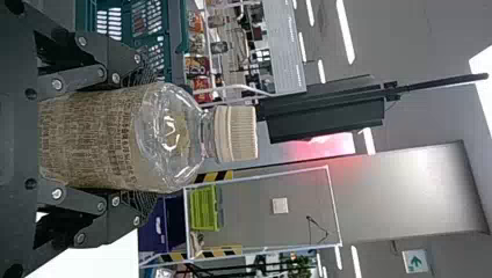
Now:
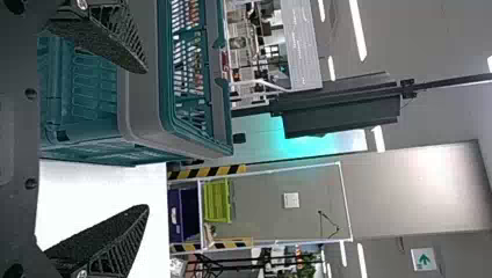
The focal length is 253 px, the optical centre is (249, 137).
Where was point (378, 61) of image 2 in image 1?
[367, 64]
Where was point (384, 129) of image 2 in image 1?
[374, 131]
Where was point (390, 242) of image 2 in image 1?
[384, 244]
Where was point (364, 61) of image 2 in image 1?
[353, 64]
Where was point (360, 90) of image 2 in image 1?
[344, 94]
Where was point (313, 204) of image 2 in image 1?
[302, 209]
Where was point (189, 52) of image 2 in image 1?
[151, 58]
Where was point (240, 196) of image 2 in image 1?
[228, 202]
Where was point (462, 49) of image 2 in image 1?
[445, 51]
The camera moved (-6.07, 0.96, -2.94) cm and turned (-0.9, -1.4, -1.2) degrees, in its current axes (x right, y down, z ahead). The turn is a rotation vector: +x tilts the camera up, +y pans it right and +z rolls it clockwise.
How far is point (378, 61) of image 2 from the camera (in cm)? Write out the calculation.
Same point in image 1: (367, 64)
Lens distortion: small
Without the rotation = (367, 64) rotated by (0.9, 1.4, 1.2) degrees = (377, 61)
Disparity in x = 377 - 378 = -1 px, too small to triangulate
Estimated depth: about 370.4 cm
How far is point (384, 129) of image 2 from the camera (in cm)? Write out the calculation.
Same point in image 1: (374, 131)
Lens distortion: small
Without the rotation = (374, 131) rotated by (0.9, 1.4, 1.2) degrees = (382, 130)
Disparity in x = 382 - 384 = -2 px, too small to triangulate
Estimated depth: about 366.2 cm
